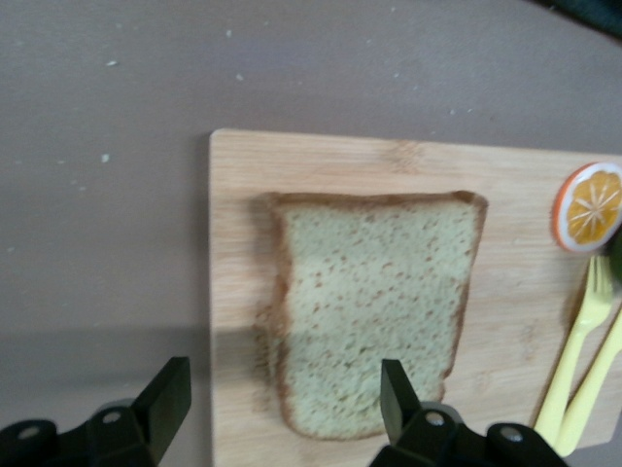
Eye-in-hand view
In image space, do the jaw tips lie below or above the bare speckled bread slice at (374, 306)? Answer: The jaw tips appear below the bare speckled bread slice at (374, 306) in the photo.
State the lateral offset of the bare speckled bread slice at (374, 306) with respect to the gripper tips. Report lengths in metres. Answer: My estimate is 0.043 m to the right.
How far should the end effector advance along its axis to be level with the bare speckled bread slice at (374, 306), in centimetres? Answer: About 3.5 cm.
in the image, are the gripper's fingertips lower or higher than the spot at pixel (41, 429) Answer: The gripper's fingertips are higher in the image.
